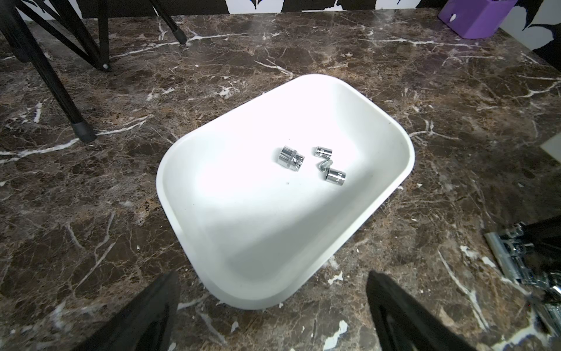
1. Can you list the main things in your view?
White tray, small metal parts, black tripod-like legs, purple container, marble-patterned surface
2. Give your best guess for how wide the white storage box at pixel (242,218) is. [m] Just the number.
0.164
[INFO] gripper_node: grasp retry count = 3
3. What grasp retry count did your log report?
The log reported a grasp retry count of 3.
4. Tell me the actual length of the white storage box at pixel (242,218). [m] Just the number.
0.242
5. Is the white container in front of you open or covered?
Open, with no lid
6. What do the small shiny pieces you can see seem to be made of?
Metal
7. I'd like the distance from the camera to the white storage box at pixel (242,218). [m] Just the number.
0.221
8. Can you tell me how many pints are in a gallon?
There are 8 pints in a gallon.
